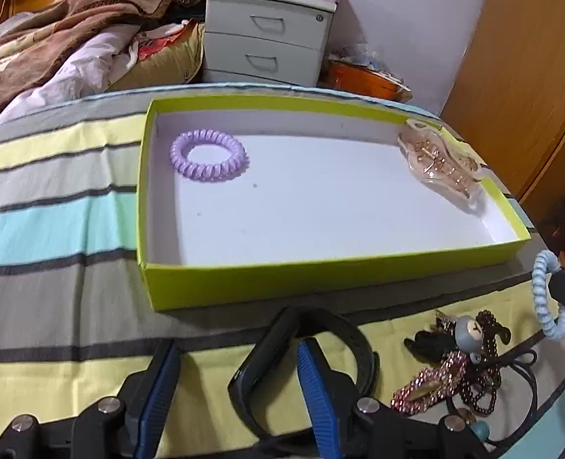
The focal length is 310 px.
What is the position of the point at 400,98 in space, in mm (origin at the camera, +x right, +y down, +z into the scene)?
(501, -551, 1124)

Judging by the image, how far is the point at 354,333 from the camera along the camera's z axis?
0.130 m

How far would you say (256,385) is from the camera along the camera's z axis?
107mm

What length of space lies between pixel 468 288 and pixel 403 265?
79mm

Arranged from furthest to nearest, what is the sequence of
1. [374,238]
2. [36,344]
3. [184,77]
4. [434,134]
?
[184,77] → [434,134] → [374,238] → [36,344]

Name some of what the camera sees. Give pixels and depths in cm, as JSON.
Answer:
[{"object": "black wristband", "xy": [264, 356], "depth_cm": 11.0}]

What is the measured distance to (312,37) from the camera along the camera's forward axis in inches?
32.04

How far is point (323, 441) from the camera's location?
0.072 m

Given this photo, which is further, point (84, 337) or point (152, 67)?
point (152, 67)

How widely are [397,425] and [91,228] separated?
6.69 inches

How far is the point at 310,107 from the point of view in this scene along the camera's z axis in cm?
23.7

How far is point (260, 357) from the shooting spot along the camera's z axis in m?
0.109

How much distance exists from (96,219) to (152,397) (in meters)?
0.119

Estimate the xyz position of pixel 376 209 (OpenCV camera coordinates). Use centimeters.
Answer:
(6.5, -1.5, 20.5)

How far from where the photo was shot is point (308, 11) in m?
0.750

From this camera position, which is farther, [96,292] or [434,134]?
[434,134]

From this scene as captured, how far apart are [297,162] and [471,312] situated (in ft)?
0.526

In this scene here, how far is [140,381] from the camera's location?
3.11 inches
